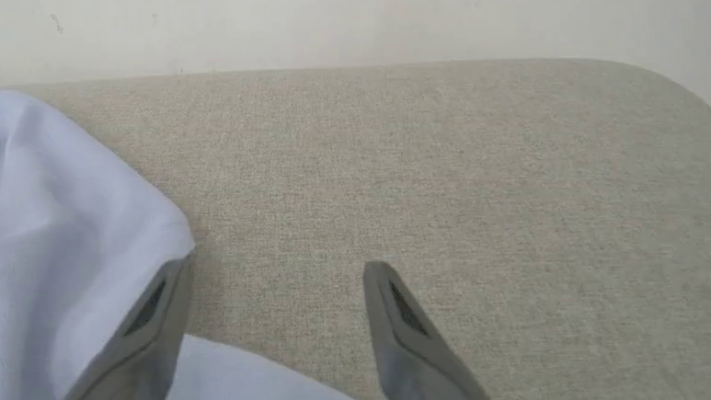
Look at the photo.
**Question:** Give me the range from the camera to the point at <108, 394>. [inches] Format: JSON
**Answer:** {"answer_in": 2.6}

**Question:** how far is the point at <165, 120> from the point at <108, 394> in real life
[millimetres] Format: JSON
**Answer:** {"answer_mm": 257}

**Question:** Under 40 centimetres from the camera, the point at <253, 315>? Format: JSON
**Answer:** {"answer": true}

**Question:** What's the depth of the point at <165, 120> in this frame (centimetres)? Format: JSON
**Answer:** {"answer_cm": 29.1}

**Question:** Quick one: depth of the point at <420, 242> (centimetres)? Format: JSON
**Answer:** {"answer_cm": 22.1}

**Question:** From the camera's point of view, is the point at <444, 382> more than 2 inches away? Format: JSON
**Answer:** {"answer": true}

